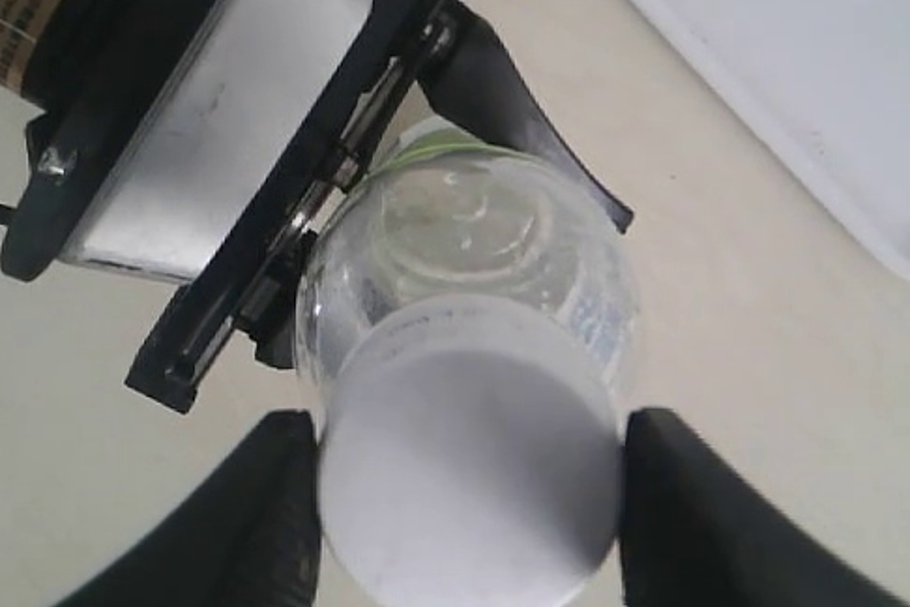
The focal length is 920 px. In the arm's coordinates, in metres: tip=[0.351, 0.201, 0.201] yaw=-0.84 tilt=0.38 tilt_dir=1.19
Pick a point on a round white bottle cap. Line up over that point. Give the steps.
Round white bottle cap: pixel (469, 493)
Spot straight below the gripper: (473, 478)
Error right in the image: about 0.001 m
Error up in the image: about 0.001 m
Image right, in the arm's axes = (cos(yaw), sin(yaw)) = (cos(-0.84), sin(-0.84)) = (0.667, -0.745)
Image up, in the arm's axes = (-sin(yaw), cos(yaw)) = (0.745, 0.667)
Move = error right * image right + error up * image up = 0.001 * (0.667, -0.745) + 0.001 * (0.745, 0.667) = (0.001, 0.000) m
Goal = tip + move = (0.351, 0.201) + (0.001, 0.000) = (0.352, 0.201) m
Length of the move = sqrt(0.001^2 + 0.000^2) = 0.001 m
Lined up before the move (within 0.02 m)? 0.001 < 0.02, so yes
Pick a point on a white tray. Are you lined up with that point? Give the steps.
White tray: pixel (839, 17)
Spot straight below the gripper: (473, 478)
Error right in the image: about 0.096 m
Error up in the image: about 0.103 m
Image right, in the arm's axes = (cos(yaw), sin(yaw)) = (cos(-0.84), sin(-0.84)) = (0.667, -0.745)
Image up, in the arm's axes = (-sin(yaw), cos(yaw)) = (0.745, 0.667)
Move = error right * image right + error up * image up = 0.096 * (0.667, -0.745) + 0.103 * (0.745, 0.667) = (0.141, -0.003) m
Goal = tip + move = (0.351, 0.201) + (0.141, -0.003) = (0.492, 0.198) m
Length of the move = sqrt(0.141^2 + (-0.003)^2) = 0.141 m
Lined up (within 0.02 m)? 0.141 >= 0.02, so no
